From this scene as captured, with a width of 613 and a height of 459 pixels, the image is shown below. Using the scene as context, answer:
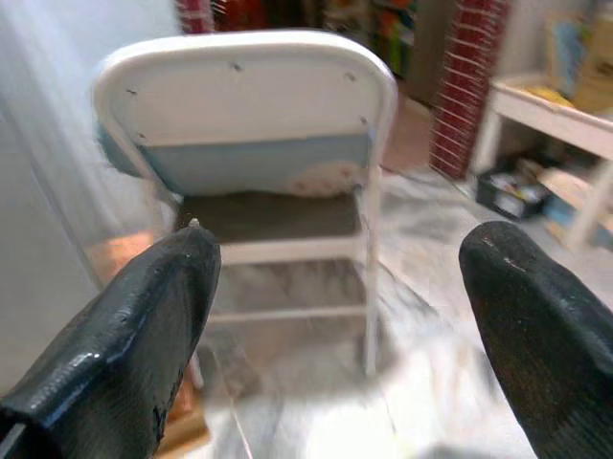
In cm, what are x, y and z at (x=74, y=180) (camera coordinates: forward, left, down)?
(77.4, 46.3, -8.7)

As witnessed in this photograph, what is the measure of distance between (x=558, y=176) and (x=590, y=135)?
0.183 metres

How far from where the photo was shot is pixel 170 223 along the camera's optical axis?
74.3cm

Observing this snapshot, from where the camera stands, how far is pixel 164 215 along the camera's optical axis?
72.0 cm

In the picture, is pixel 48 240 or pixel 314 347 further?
pixel 314 347

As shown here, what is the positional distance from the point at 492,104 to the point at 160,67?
118.7cm

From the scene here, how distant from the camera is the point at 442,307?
3.445ft

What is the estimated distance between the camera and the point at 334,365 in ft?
3.029

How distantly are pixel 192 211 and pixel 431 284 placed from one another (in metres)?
0.708

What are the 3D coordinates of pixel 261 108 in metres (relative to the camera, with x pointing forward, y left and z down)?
(0.518, 0.061, -0.154)

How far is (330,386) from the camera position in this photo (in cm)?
88.5

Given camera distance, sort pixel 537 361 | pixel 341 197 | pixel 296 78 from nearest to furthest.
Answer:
pixel 537 361 → pixel 296 78 → pixel 341 197

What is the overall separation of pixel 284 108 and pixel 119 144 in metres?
0.257

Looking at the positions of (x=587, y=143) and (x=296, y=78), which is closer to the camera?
(x=296, y=78)

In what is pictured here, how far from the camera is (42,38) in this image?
2.565ft

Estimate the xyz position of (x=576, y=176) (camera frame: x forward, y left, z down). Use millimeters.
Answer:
(1186, -823, -145)

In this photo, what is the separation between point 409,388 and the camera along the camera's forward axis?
0.879m

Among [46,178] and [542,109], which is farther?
[542,109]

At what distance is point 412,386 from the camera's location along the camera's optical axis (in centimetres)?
88.3

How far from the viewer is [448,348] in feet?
3.130

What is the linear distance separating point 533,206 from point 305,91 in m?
1.071

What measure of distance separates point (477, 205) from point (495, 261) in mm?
1459

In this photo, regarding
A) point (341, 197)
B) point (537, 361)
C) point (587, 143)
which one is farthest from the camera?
point (587, 143)
